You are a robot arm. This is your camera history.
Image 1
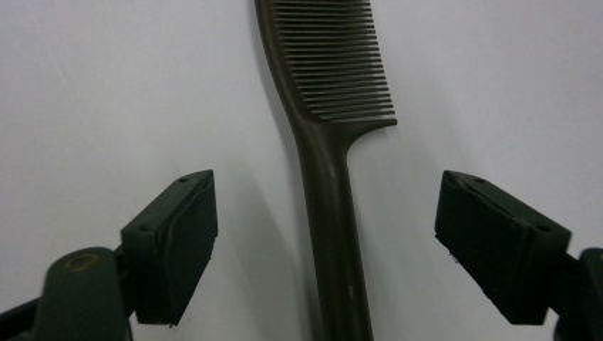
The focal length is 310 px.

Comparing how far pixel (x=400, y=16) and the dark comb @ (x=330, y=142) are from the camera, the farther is pixel (x=400, y=16).
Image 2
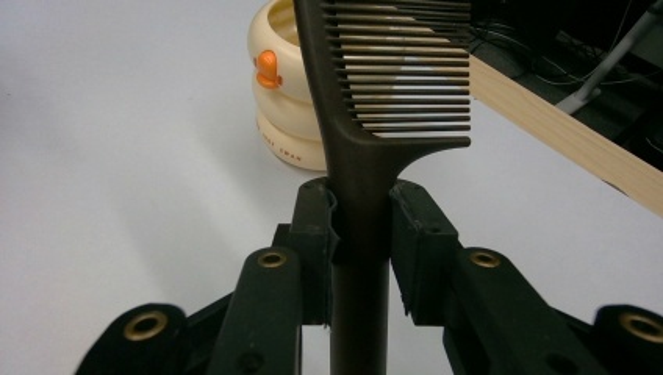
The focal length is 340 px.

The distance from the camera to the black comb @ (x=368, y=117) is 4in.
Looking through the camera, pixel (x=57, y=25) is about 14in away.
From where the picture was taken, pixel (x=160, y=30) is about 14in away.
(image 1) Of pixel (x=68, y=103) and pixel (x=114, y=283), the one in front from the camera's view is pixel (x=114, y=283).
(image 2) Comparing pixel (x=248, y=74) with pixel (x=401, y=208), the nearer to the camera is pixel (x=401, y=208).
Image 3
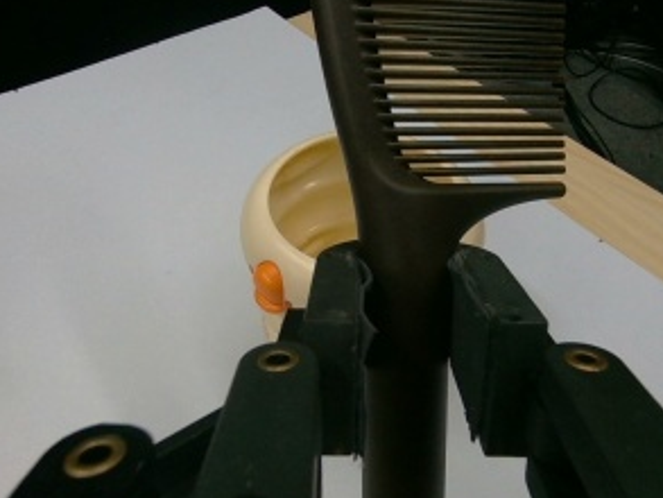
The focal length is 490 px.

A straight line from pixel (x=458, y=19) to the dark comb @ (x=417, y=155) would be 1in long.
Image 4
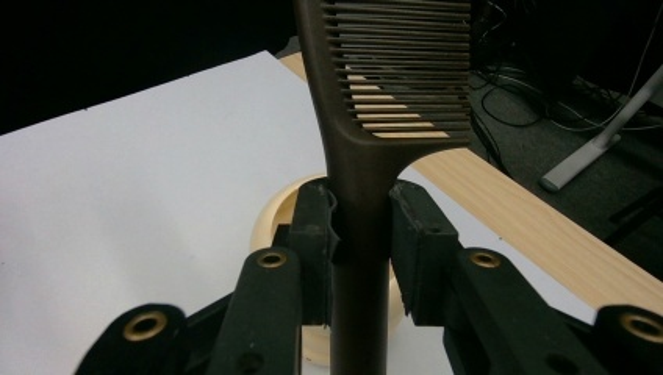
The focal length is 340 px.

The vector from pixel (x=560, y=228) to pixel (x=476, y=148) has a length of 43in.
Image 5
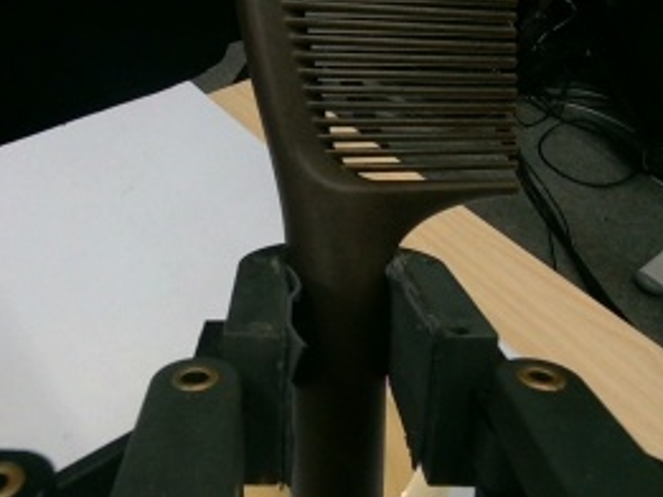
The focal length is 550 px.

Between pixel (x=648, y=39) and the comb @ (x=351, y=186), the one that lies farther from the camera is pixel (x=648, y=39).
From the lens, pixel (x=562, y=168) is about 62in away.
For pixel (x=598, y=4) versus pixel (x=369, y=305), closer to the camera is pixel (x=369, y=305).
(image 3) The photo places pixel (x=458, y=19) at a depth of 4in.
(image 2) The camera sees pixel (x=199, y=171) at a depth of 10in.
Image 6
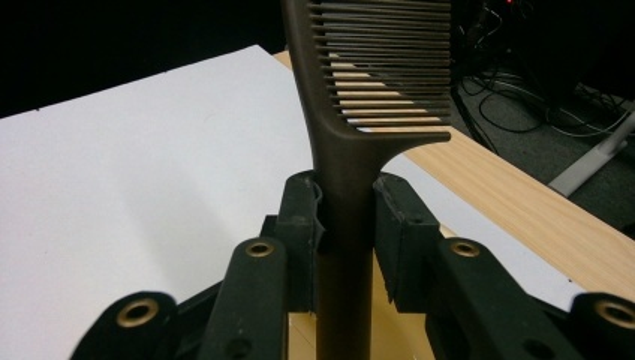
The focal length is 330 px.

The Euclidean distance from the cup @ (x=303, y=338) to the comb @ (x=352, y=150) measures 5in.
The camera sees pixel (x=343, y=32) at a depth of 4in.
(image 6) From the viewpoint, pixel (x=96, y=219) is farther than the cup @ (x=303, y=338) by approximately 2in.
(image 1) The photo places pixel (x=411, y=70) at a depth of 6in.
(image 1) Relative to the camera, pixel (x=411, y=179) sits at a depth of 6in.
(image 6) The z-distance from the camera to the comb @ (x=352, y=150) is 4in.
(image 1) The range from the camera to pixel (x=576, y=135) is 6in.
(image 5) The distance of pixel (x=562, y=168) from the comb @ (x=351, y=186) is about 63in.
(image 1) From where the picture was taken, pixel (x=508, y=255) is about 3in away.
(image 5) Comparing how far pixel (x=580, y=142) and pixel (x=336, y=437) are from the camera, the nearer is pixel (x=336, y=437).
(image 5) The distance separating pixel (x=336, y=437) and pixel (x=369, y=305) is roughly 1in.
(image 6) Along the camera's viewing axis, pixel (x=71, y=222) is 9in out.
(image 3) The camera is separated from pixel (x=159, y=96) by 16in.
